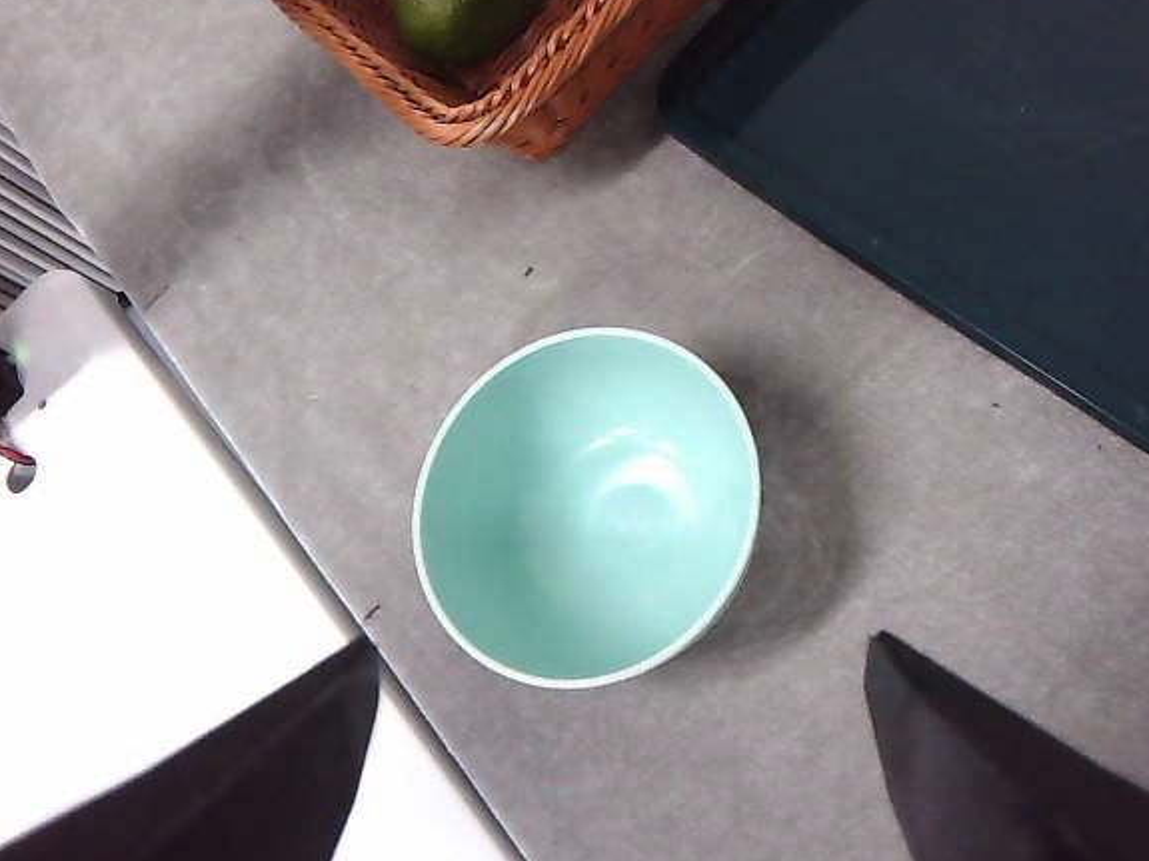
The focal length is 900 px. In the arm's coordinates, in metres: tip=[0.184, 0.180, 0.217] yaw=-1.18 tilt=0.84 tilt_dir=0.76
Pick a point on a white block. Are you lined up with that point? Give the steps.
White block: at (146, 550)
Going straight down, the gripper lands at: (839, 762)
Offset right in the picture ~ -0.307 m
Offset up in the picture ~ 0.095 m
Picture right, in the arm's axes = (cos(yaw), sin(yaw)) = (cos(-1.18), sin(-1.18)) = (0.381, -0.925)
Picture up, in the arm's axes = (-sin(yaw), cos(yaw)) = (0.925, 0.381)
Move = offset right * picture right + offset up * picture up = -0.307 * (0.381, -0.925) + 0.095 * (0.925, 0.381) = (-0.029, 0.320) m
Goal = tip + move = (0.184, 0.180) + (-0.029, 0.320) = (0.155, 0.500) m
Distance to move = sqrt((-0.029)**2 + 0.320**2) = 0.321 m
Lined up (within 0.02 m)? 0.321 >= 0.02, so no
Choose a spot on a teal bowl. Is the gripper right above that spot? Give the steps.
Teal bowl: at (588, 504)
Going straight down, the gripper lands at: (839, 762)
Offset right in the picture ~ -0.088 m
Offset up in the picture ~ 0.094 m
Picture right, in the arm's axes = (cos(yaw), sin(yaw)) = (cos(-1.18), sin(-1.18)) = (0.381, -0.925)
Picture up, in the arm's axes = (-sin(yaw), cos(yaw)) = (0.925, 0.381)
Move = offset right * picture right + offset up * picture up = -0.088 * (0.381, -0.925) + 0.094 * (0.925, 0.381) = (0.053, 0.117) m
Goal = tip + move = (0.184, 0.180) + (0.053, 0.117) = (0.237, 0.297) m
Distance to move = sqrt(0.053**2 + 0.117**2) = 0.128 m
Lined up (within 0.02 m)? 0.128 >= 0.02, so no
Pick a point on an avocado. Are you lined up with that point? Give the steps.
Avocado: at (464, 8)
Going straight down, the gripper lands at: (839, 762)
Offset right in the picture ~ -0.136 m
Offset up in the picture ~ 0.324 m
Picture right, in the arm's axes = (cos(yaw), sin(yaw)) = (cos(-1.18), sin(-1.18)) = (0.381, -0.925)
Picture up, in the arm's axes = (-sin(yaw), cos(yaw)) = (0.925, 0.381)
Move = offset right * picture right + offset up * picture up = -0.136 * (0.381, -0.925) + 0.324 * (0.925, 0.381) = (0.248, 0.249) m
Goal = tip + move = (0.184, 0.180) + (0.248, 0.249) = (0.432, 0.429) m
Distance to move = sqrt(0.248**2 + 0.249**2) = 0.351 m
Lined up (within 0.02 m)? 0.351 >= 0.02, so no
